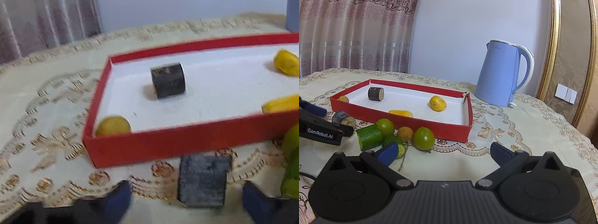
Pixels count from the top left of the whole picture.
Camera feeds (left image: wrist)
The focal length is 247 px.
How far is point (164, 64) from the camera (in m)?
0.342
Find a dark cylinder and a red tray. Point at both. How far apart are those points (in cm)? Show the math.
Dark cylinder: at (168, 80), depth: about 25.9 cm
Red tray: at (221, 142), depth: about 20.0 cm
Offset across the image: about 7.9 cm
Depth offset = 25.9 - 20.0 = 5.9 cm
Straight-line distance = sqrt(offset across the image^2 + depth offset^2) = sqrt(7.9^2 + 5.9^2) = 9.9 cm
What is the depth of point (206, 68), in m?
0.334
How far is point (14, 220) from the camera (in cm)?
7.2
